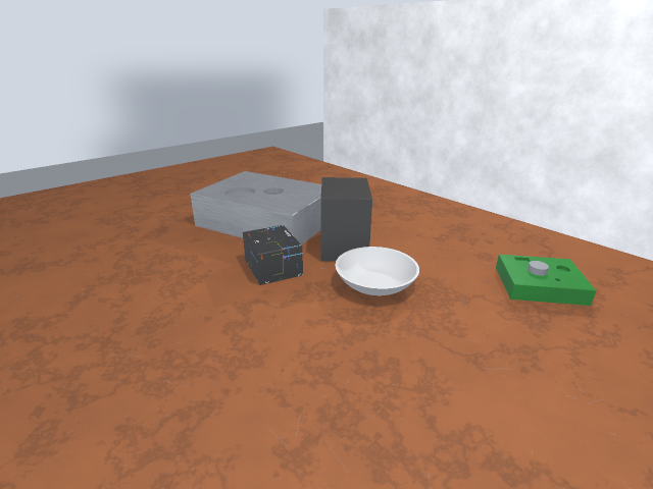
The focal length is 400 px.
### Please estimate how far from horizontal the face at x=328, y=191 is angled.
0 degrees

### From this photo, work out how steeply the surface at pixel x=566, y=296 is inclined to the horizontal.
90 degrees

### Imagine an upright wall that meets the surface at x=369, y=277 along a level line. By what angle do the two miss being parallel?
90 degrees

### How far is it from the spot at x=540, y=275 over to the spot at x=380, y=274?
18 cm

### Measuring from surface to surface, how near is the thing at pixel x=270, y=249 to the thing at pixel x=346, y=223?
3 cm

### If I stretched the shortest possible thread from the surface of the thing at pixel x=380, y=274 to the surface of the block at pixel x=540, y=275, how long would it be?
10 cm

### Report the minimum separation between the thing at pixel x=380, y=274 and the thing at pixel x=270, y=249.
4 cm

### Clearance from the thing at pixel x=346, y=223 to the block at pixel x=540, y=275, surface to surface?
16 cm

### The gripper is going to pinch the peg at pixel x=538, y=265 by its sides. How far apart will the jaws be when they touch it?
2 cm

